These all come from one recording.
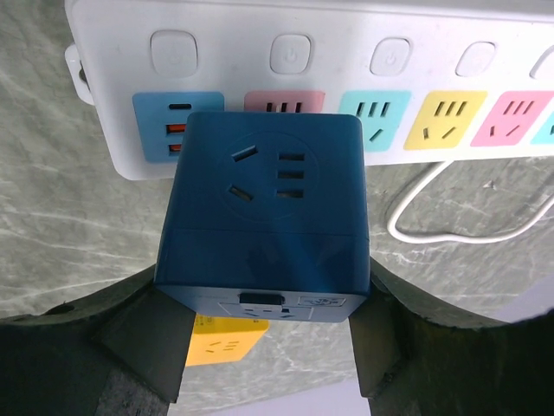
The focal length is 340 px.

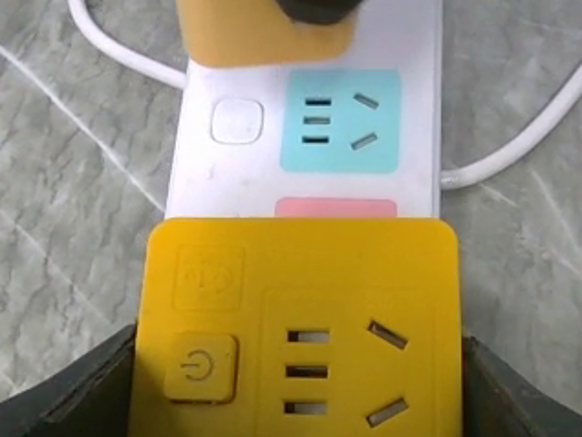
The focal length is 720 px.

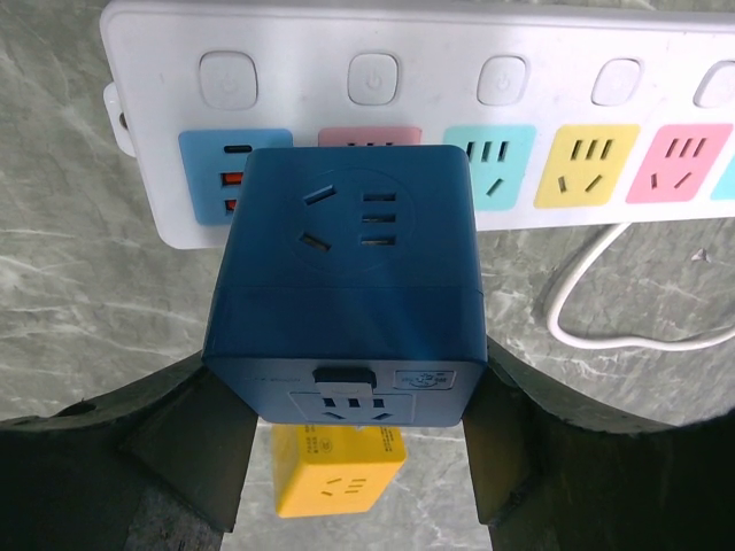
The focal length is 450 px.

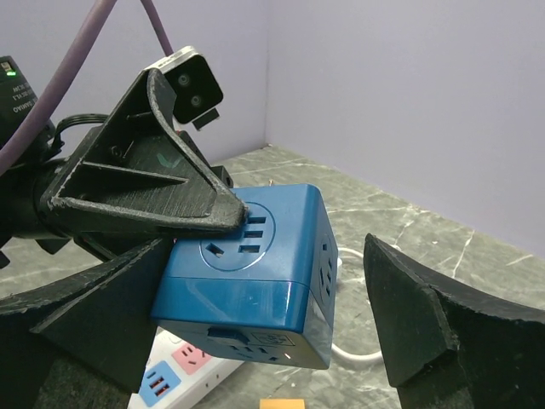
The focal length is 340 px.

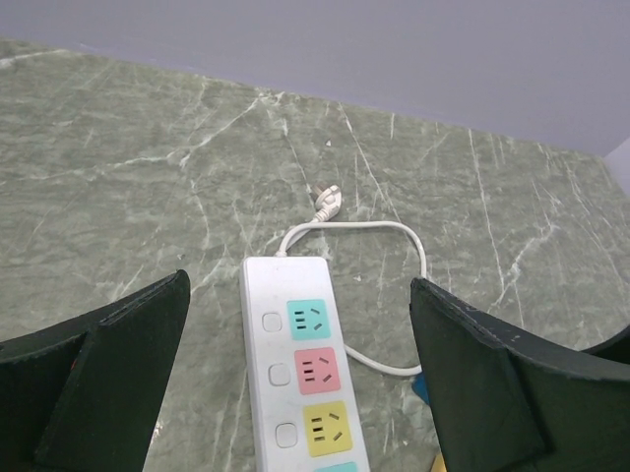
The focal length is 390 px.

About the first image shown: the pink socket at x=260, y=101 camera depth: 13.4 cm
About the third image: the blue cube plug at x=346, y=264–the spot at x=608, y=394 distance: 35.2 cm
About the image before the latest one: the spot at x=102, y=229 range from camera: 14.7 cm
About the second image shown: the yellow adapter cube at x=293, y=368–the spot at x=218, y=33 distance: 7.8 cm
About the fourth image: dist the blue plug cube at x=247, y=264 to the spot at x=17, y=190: 18.1 cm
